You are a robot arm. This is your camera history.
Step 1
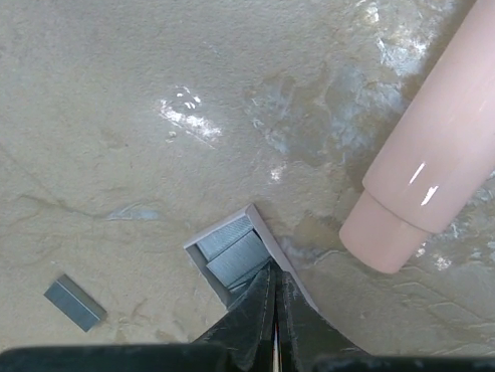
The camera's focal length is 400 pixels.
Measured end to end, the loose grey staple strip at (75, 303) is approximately 2.7 cm.
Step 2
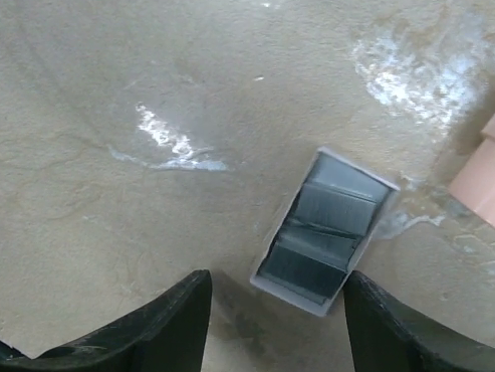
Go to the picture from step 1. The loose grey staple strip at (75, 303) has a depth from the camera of 18.1 cm.
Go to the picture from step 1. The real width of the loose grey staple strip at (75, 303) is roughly 1.4 cm.
